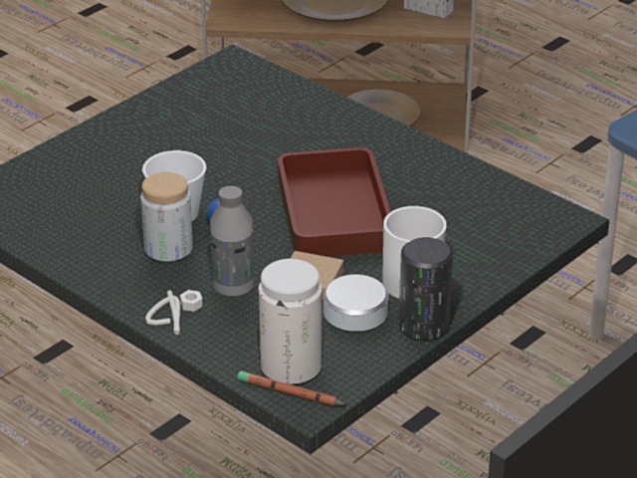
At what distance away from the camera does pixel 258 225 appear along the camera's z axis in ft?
8.44

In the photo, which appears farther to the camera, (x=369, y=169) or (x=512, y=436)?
(x=369, y=169)

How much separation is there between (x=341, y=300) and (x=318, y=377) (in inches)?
4.86

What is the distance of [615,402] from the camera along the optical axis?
2117 mm

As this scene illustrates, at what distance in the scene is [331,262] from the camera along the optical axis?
246.3 centimetres

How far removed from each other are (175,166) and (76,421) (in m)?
0.84

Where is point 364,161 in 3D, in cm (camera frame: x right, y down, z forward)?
(6.8, -11.3, 267.4)

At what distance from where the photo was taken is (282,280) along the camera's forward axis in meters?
2.22

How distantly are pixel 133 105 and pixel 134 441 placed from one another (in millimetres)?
695

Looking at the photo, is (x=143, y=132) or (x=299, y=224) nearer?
(x=299, y=224)

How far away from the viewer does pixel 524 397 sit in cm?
333.4

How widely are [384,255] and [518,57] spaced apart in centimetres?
201.0

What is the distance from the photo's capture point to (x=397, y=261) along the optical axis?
240.1 centimetres

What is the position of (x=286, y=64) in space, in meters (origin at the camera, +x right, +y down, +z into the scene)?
(-0.076, -0.411, 4.318)

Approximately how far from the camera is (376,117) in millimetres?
2807

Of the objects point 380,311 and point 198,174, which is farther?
point 198,174

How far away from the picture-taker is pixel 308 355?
7.427 feet
